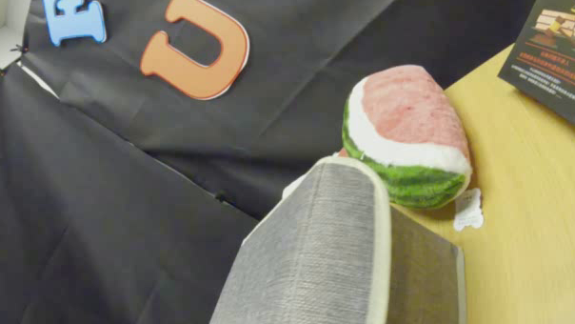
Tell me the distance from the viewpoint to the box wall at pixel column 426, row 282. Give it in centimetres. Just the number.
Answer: 20.0
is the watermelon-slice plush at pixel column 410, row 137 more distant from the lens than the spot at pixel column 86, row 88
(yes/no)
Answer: No
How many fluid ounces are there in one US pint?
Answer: 16 fluid ounces
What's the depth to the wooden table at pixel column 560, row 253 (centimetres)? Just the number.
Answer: 18.0
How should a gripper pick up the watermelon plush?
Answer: Squeeze it gently around its sides, since it looks soft, and lift it straight up.
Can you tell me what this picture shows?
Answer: A plush watermelon slice sits on a light wooden table beside a grey fabric-covered object with pale trim, in front of a black cloth with a blue letter and an orange letter on it.
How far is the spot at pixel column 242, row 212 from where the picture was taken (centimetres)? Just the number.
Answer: 101.2
